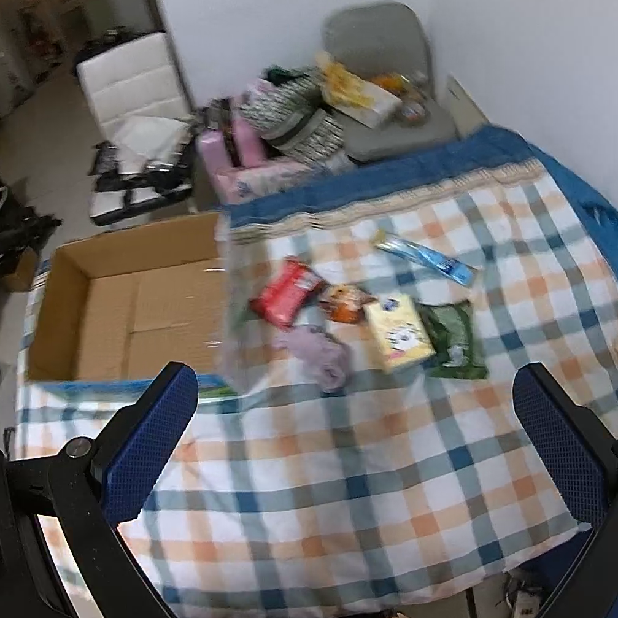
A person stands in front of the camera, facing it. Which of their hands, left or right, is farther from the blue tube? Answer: right
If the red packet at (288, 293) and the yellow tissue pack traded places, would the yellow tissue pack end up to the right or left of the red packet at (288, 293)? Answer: left
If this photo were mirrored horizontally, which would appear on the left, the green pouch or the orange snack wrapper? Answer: the green pouch
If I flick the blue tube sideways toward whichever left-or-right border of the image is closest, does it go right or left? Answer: right
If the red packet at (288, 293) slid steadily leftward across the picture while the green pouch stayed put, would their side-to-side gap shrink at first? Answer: no
